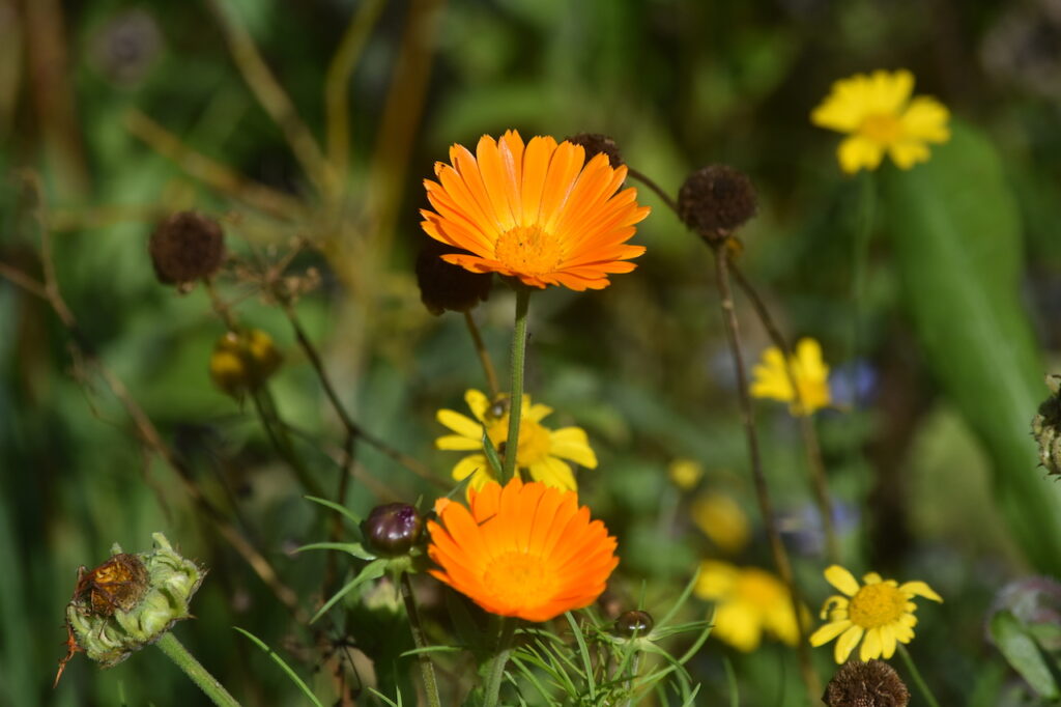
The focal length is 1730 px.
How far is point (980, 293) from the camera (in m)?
0.58
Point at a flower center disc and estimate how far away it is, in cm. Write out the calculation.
Location: (519, 578)
Edge pixels: (486, 572), (555, 585)
Size in pixels = sqrt((555 - 486)**2 + (585 - 572)**2) = 70 px
Real size ~ 1.4 cm
Depth = focal length * real size / size in pixels = 1730 * 1.4 / 70 = 34.6 cm
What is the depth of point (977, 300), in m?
0.58
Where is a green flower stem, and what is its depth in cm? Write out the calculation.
Location: (517, 383)
Edge pixels: (504, 484), (523, 284)
Size in pixels = sqrt((523 - 504)**2 + (484 - 284)**2) = 201 px
Real size ~ 4.1 cm
Depth = focal length * real size / size in pixels = 1730 * 4.1 / 201 = 35.3 cm
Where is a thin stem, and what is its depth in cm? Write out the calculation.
Location: (756, 468)
Edge pixels: (715, 248), (813, 700)
Size in pixels = sqrt((813 - 715)**2 + (700 - 248)**2) = 463 px
Real size ~ 11.8 cm
Depth = focal length * real size / size in pixels = 1730 * 11.8 / 463 = 44.1 cm
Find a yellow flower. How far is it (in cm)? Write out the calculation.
Location: (531, 448)
Edge pixels: (437, 418), (594, 460)
Size in pixels = sqrt((594 - 437)**2 + (460 - 418)**2) = 163 px
Real size ~ 3.9 cm
Depth = focal length * real size / size in pixels = 1730 * 3.9 / 163 = 41.4 cm
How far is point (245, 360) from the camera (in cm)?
45.7
